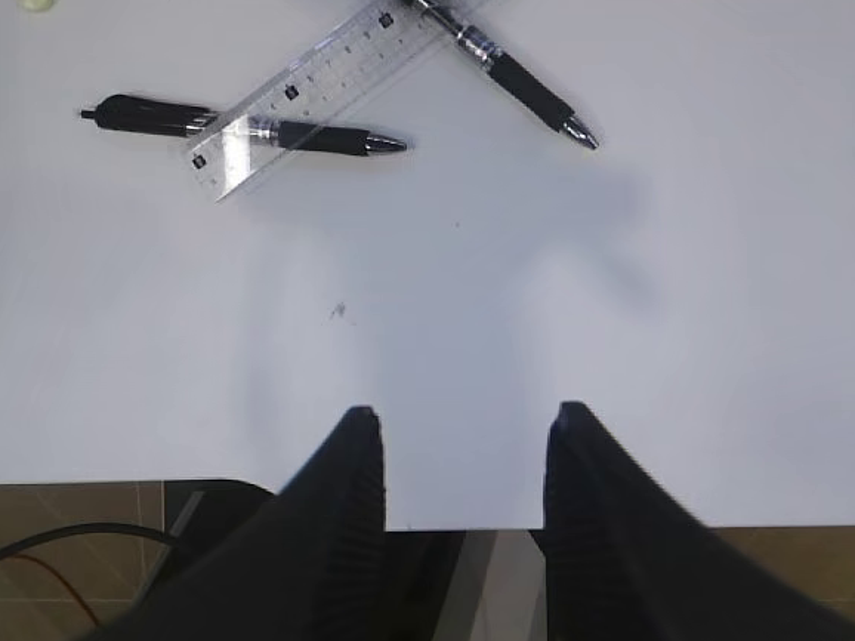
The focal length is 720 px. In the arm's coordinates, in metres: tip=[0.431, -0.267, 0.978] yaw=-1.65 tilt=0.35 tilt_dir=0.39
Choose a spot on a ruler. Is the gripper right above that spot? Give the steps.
Ruler: pixel (363, 54)
Where the gripper would land: (523, 284)
Gap right in the image: about -0.068 m
Gap up in the image: about 0.096 m
Image right, in the arm's axes = (cos(yaw), sin(yaw)) = (cos(-1.65), sin(-1.65)) = (-0.079, -0.997)
Image up, in the arm's axes = (-sin(yaw), cos(yaw)) = (0.997, -0.079)
Move = gap right * image right + gap up * image up = -0.068 * (-0.079, -0.997) + 0.096 * (0.997, -0.079) = (0.101, 0.060) m
Goal = tip + move = (0.431, -0.267) + (0.101, 0.060) = (0.532, -0.207) m
Distance to move = sqrt(0.101^2 + 0.060^2) = 0.117 m
Lined up (within 0.02 m)? 0.117 >= 0.02, so no
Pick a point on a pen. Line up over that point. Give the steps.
Pen: pixel (533, 94)
Where the gripper would land: (523, 284)
Gap right in the image: about 0.003 m
Gap up in the image: about 0.077 m
Image right, in the arm's axes = (cos(yaw), sin(yaw)) = (cos(-1.65), sin(-1.65)) = (-0.079, -0.997)
Image up, in the arm's axes = (-sin(yaw), cos(yaw)) = (0.997, -0.079)
Move = gap right * image right + gap up * image up = 0.003 * (-0.079, -0.997) + 0.077 * (0.997, -0.079) = (0.077, -0.009) m
Goal = tip + move = (0.431, -0.267) + (0.077, -0.009) = (0.508, -0.276) m
Distance to move = sqrt(0.077^2 + (-0.009)^2) = 0.078 m
Already lined up (within 0.02 m)? 0.078 >= 0.02, so no
